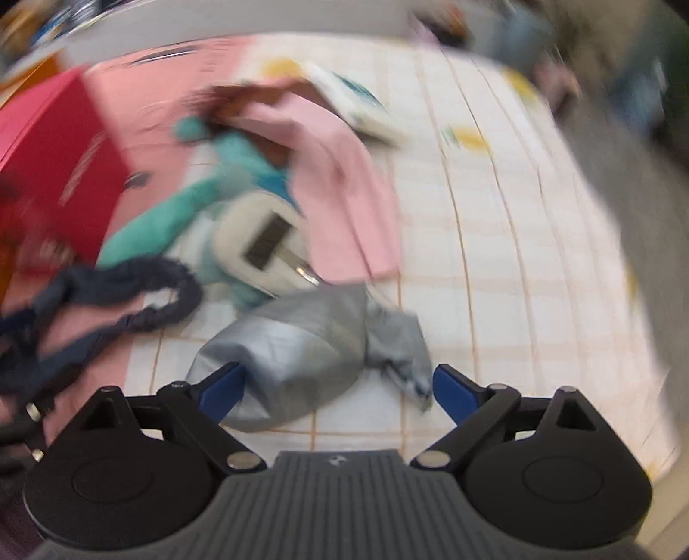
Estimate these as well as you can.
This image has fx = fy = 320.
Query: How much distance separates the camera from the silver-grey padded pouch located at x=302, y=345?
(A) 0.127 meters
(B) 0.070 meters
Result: A
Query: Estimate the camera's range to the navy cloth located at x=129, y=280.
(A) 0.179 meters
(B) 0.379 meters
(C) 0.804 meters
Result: A
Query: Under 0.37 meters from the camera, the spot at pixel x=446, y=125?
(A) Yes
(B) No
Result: A
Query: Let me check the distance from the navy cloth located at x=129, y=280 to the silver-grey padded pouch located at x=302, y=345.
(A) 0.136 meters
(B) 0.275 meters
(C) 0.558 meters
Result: A
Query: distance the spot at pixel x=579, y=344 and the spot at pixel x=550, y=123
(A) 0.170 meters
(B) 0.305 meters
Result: B
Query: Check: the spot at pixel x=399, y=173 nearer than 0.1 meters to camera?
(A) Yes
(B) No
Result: B
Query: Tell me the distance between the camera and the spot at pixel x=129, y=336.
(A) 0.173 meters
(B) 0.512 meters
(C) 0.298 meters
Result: A
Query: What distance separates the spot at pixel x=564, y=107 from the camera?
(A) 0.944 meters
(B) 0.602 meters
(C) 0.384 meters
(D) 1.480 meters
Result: A
